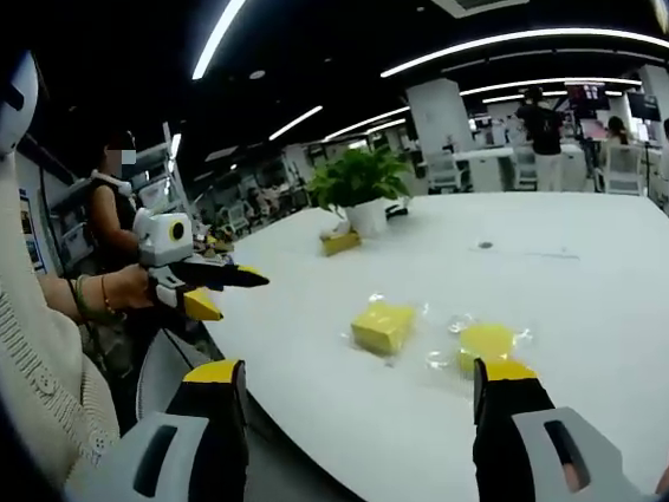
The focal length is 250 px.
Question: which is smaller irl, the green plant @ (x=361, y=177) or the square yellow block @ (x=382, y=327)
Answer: the square yellow block

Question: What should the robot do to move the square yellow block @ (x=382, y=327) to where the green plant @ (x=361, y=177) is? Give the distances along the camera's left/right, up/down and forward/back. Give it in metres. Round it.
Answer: 0.03 metres to the left; 0.37 metres up; 0.45 metres forward

